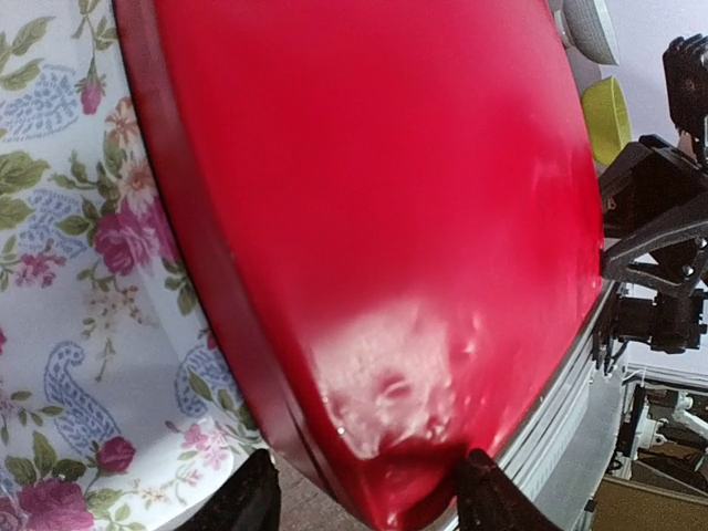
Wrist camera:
The vector from the point at (440, 388) to the red box at (387, 221) has a length of 39 millimeters.
The point at (574, 227) and the point at (507, 55) sit about 71 millimeters from each other.
Relative to the camera, the red box at (387, 221) sits at a depth of 69 millimeters.
